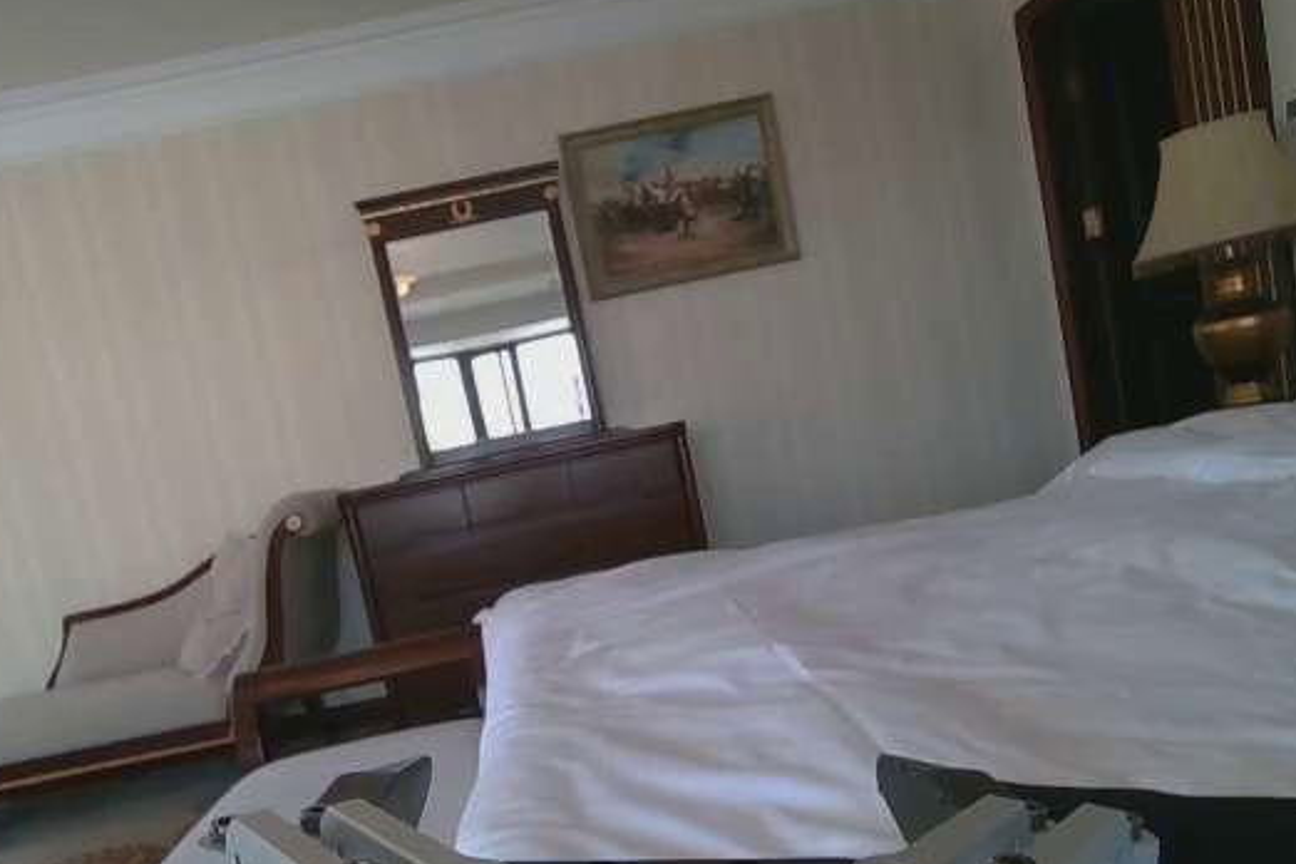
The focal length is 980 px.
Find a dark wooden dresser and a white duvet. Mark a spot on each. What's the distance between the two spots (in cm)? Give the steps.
Dark wooden dresser: pixel (445, 537), depth ≈ 319.7 cm
White duvet: pixel (1170, 624), depth ≈ 79.4 cm
Difference in the image plane ≈ 98.3 cm
Depth difference = 319.7 - 79.4 = 240.3 cm
Distance = √(difference in the image plane² + depth difference²) = √(98.3² + 240.3²) = 259.6 cm
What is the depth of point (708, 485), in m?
3.730
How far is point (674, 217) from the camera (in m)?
3.626
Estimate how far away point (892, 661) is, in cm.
84.1
